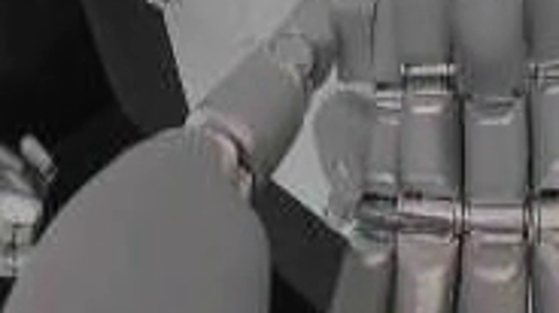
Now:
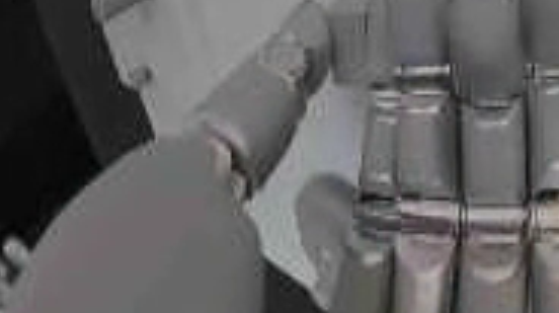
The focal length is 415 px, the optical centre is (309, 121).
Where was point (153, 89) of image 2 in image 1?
[178, 7]
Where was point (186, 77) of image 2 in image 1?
out of view
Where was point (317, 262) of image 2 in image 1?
[334, 182]
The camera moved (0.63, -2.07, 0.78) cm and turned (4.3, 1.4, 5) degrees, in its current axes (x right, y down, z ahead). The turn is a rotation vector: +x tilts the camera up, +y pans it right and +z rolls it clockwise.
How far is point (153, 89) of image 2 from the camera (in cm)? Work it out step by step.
Match in image 1: (178, 7)
Lens distortion: too large to triangulate
Depth by eye ≈ 29.3 cm
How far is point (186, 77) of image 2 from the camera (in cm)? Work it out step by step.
Match in image 1: out of view, so can't triangulate
Depth by eye ≈ 25.0 cm
